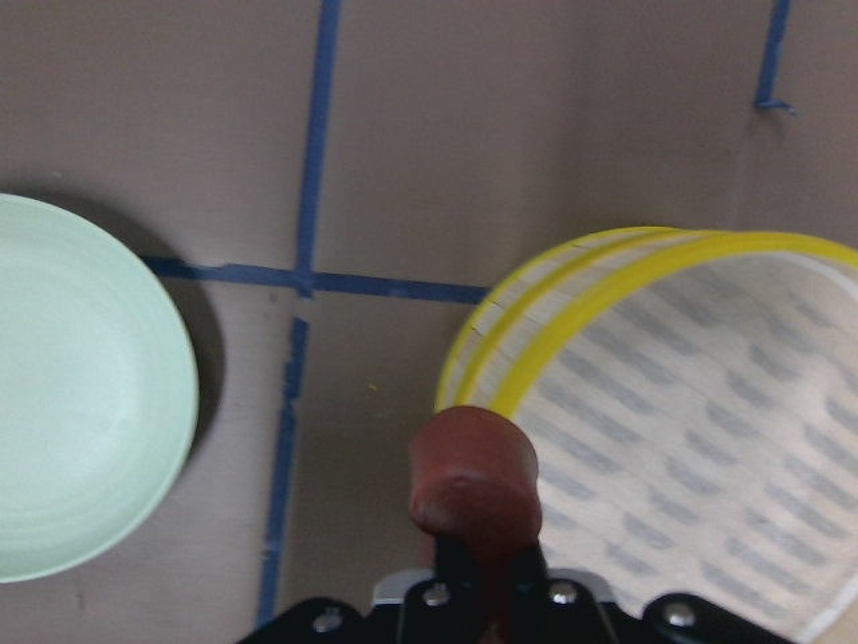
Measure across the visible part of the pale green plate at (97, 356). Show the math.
Physical size ~ 16.6 cm
Edges: (99, 228), (99, 553)
Size in the image = 553 - 228 = 325 px
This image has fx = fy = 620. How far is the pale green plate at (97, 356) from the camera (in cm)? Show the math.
Depth = focal length * physical size / size in the image = 620 * 16.6 / 325 = 31.7 cm
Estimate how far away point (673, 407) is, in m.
0.280
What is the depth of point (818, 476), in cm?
29.3
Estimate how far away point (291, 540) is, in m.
0.358
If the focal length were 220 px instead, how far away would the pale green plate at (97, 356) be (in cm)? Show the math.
Depth = focal length * physical size / size in the image = 220 * 16.6 / 325 = 11.2 cm
